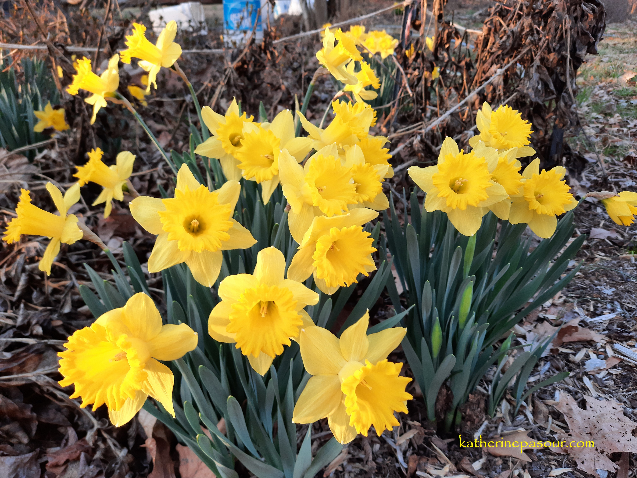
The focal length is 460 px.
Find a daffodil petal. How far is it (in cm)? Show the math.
Position in the image: (318, 399)
Edges: (295, 422), (338, 375)
Size in the image = sqrt((338 - 295)^2 + (422 - 375)^2) = 64 px
Actual size: about 4.0 cm
Distance = focal length * actual size / size in the image = 460 * 4.0 / 64 = 28.8 cm
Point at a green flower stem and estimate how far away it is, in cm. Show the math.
Position in the image: (144, 126)
Edges: (115, 92), (176, 175)
Size in the image = sqrt((176 - 115)^2 + (175 - 92)^2) = 103 px
Actual size: about 10.5 cm
Distance = focal length * actual size / size in the image = 460 * 10.5 / 103 = 46.9 cm
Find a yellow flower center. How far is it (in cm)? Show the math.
Position in the image: (374, 394)
Edges: (368, 360), (379, 436)
Size in the image = sqrt((379 - 368)^2 + (436 - 360)^2) = 77 px
Actual size: about 4.7 cm
Distance = focal length * actual size / size in the image = 460 * 4.7 / 77 = 28.1 cm
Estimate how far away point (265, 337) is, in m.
0.279
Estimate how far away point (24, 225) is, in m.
0.341
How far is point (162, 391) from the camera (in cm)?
28.4
